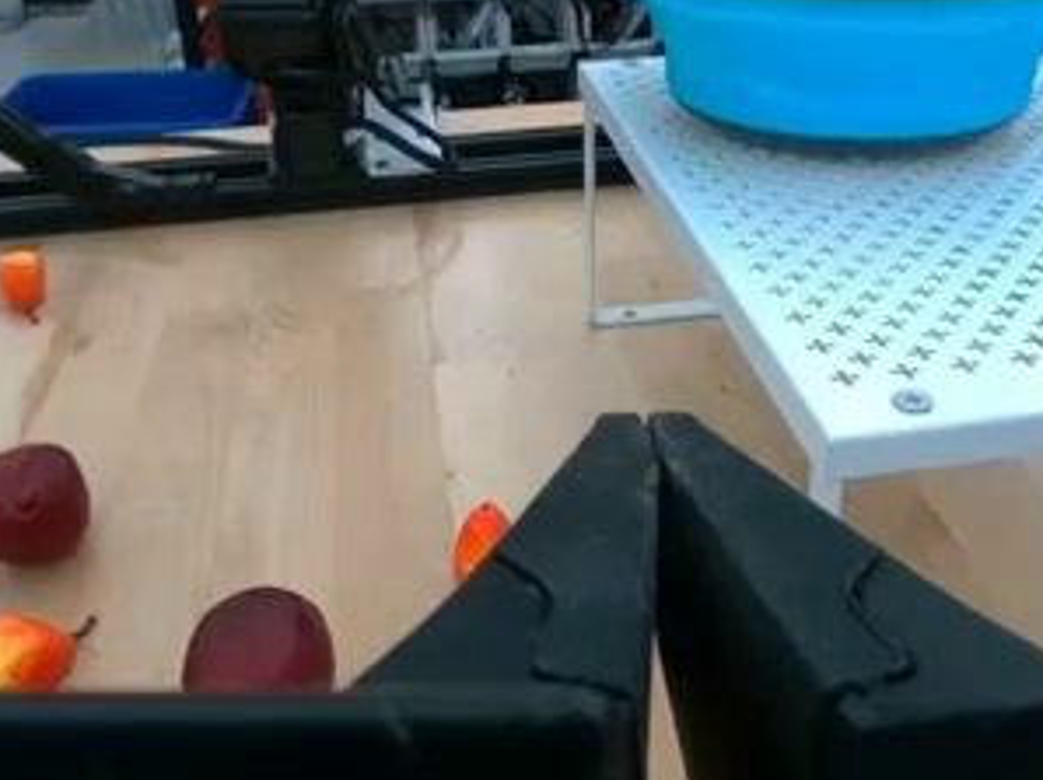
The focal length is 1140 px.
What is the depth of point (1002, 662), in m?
0.060
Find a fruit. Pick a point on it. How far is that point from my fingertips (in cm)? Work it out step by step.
Where the fingertips would meet: pixel (639, 459), depth: about 10.9 cm
Fruit: pixel (29, 487), depth: about 42.5 cm
Ahead = object depth - fingertip depth = 42.5 - 10.9 = 31.6 cm
Right of the fingertips: about -19.9 cm
Down from the fingertips: about 6.5 cm
Distance = sqrt(ahead^2 + right^2 + down^2) = sqrt(31.6^2 + (-19.9)^2 + 6.5^2) = 37.9 cm
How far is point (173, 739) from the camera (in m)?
0.035
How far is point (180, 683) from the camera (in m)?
0.382
